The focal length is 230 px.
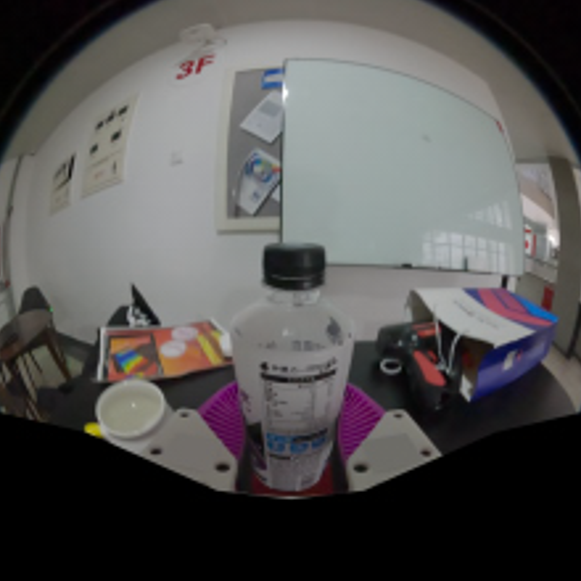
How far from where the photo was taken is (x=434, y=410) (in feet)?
0.820

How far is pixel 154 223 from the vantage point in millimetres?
1128

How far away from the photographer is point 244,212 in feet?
3.551

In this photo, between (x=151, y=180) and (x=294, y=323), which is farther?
(x=151, y=180)

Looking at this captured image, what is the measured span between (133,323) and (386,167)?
3.065ft

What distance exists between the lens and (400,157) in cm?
62.8

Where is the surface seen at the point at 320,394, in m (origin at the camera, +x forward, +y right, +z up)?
(0.093, 0.013, -0.045)

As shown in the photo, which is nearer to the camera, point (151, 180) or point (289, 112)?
point (289, 112)

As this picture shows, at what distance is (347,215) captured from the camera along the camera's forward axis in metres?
0.679

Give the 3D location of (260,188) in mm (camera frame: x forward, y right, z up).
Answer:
(1046, -148, 496)

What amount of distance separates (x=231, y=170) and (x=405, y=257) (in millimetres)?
902

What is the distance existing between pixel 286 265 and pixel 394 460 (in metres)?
0.090

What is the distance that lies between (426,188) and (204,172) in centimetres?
104.6

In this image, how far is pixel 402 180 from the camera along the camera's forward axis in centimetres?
64.3

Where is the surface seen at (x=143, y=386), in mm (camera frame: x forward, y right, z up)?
(189, -153, -101)

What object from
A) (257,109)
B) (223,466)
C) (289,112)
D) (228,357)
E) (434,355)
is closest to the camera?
(223,466)

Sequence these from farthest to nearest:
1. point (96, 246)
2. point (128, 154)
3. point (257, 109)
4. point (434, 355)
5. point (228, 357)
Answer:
point (96, 246) → point (128, 154) → point (257, 109) → point (228, 357) → point (434, 355)

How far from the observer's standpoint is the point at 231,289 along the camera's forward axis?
1.212 m

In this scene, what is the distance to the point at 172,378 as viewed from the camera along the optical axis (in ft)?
1.064

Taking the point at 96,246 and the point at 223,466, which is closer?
the point at 223,466

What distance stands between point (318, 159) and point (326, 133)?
11.1 centimetres

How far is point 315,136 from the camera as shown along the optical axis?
2.091ft

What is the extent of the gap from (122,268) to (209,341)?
122.9 centimetres
